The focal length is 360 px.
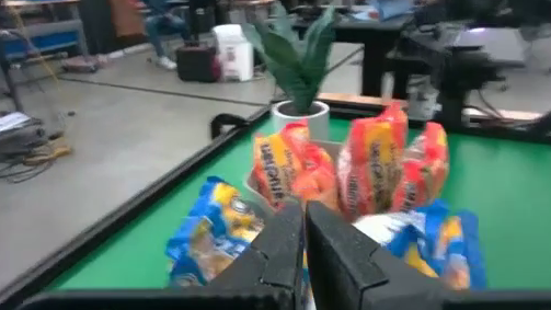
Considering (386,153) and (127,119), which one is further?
(127,119)

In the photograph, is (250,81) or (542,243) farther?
(250,81)

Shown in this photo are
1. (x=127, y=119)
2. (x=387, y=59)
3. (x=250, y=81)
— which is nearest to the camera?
(x=387, y=59)

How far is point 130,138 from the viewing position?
287.6cm

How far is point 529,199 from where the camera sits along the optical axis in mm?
468

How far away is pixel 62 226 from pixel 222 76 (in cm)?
280.1

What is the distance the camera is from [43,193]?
217.6cm

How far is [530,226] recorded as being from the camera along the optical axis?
0.420 metres

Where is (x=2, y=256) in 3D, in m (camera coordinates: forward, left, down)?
(1.675, 1.312, 0.490)

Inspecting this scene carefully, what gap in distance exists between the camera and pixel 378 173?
0.349m

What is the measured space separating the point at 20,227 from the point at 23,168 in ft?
2.612

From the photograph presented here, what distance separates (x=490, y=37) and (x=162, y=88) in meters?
3.617

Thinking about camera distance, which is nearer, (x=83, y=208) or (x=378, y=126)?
(x=378, y=126)

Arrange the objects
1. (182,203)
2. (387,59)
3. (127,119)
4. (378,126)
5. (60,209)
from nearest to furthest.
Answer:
(378,126)
(182,203)
(387,59)
(60,209)
(127,119)

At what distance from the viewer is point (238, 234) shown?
0.301 meters

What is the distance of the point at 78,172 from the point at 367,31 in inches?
84.58

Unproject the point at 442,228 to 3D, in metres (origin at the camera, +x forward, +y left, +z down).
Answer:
(0.262, -0.122, 0.054)

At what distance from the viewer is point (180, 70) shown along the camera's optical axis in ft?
14.153

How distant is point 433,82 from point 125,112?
3309 mm

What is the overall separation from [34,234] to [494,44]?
7.201ft

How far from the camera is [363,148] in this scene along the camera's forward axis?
1.136 ft

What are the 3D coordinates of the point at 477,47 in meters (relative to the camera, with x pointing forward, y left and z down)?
(0.608, -0.346, -0.184)

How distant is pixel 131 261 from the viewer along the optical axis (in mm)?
394
